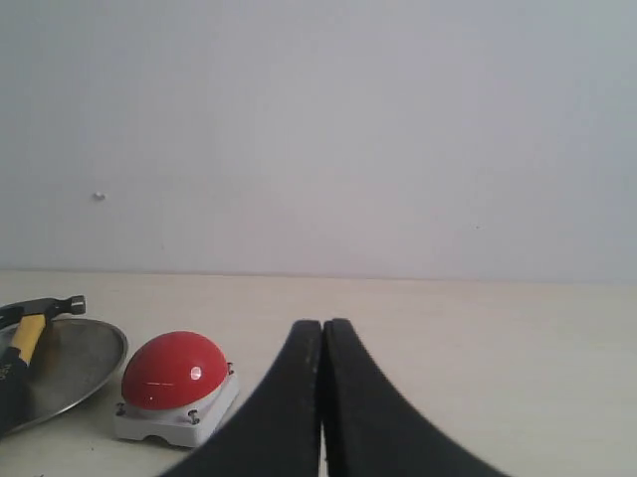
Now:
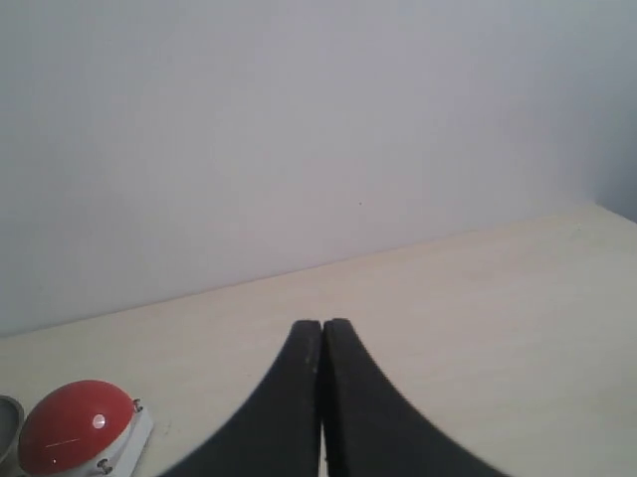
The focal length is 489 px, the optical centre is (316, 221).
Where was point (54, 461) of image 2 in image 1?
[150, 398]
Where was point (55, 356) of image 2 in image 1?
[159, 301]
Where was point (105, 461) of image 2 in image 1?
[194, 412]
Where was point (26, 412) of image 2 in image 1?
[132, 346]
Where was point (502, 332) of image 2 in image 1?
[614, 399]
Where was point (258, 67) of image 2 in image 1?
[407, 69]
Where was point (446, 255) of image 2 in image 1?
[560, 301]
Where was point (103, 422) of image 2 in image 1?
[198, 375]
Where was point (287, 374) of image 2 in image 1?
on the gripper
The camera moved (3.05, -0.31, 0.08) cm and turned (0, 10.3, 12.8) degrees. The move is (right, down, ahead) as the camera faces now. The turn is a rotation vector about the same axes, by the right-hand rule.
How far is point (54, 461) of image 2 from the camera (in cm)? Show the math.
Same point in image 1: (150, 398)
Lens distortion: small
Without the rotation = (150, 398) rotated by (0, -10.3, -12.8) degrees = (94, 456)
Disparity in x = 94 - 54 = 40 px
Pixels from centre = 94 - 316 = -222 px
Depth = (focal length * move right - pixels from centre * move ahead) / disparity = (489 * 3.05 - (-222) * 0.08) / 40 = (1491.45 - (-17.76)) / 40 = 1509.21 / 40 = 37.7 cm
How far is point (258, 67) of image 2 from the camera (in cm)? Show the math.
Same point in image 1: (407, 69)
Lens distortion: small
Without the rotation = (407, 69) rotated by (0, -10.3, -12.8) degrees = (283, 64)
Disparity in x = 283 - 258 = 25 px
Pixels from centre = 283 - 316 = -33 px
Depth = (focal length * move right - pixels from centre * move ahead) / disparity = (489 * 3.05 - (-33) * 0.08) / 25 = (1491.45 - (-2.64)) / 25 = 1494.09 / 25 = 59.8 cm
